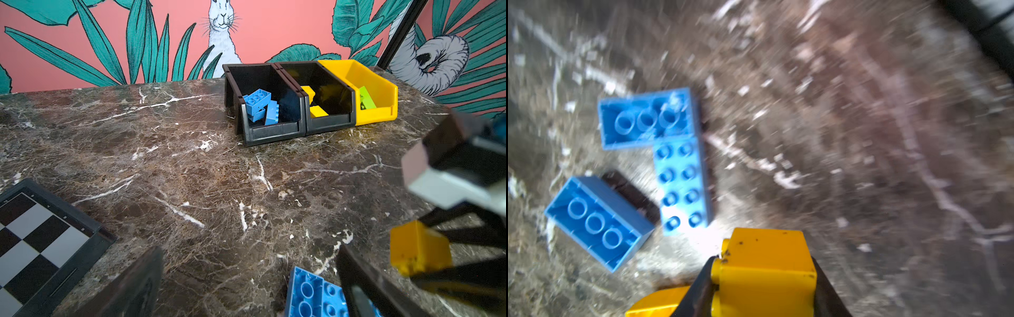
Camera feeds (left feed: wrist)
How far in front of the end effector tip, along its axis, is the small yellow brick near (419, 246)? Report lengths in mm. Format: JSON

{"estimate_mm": 44}

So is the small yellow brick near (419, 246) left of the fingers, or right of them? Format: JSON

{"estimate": "right"}

